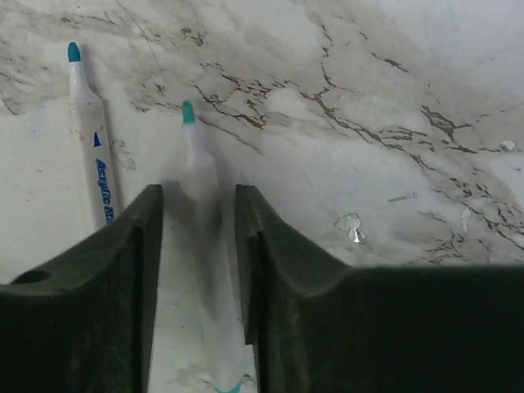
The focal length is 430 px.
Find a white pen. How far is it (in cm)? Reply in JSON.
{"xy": [89, 126], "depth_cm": 15.1}
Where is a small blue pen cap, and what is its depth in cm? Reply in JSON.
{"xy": [74, 51], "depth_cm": 14.6}
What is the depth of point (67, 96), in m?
0.150
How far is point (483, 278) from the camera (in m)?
0.034
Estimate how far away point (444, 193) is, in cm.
14.9
